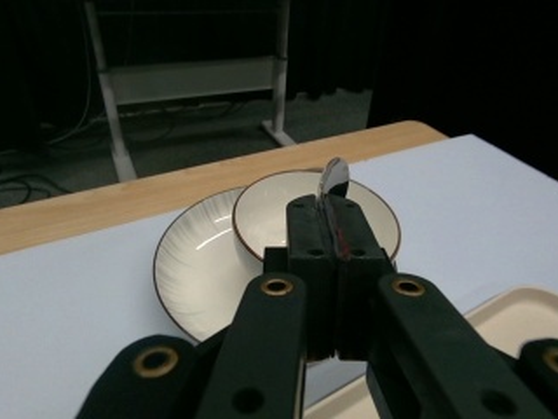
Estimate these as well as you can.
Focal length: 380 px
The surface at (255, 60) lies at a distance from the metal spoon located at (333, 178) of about 167 cm.
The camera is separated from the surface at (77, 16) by 141 cm.
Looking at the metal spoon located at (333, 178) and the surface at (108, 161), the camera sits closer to the metal spoon located at (333, 178).
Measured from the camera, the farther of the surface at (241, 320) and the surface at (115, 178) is the surface at (115, 178).
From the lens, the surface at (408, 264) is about 33 cm away.
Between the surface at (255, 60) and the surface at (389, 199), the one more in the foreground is the surface at (389, 199).
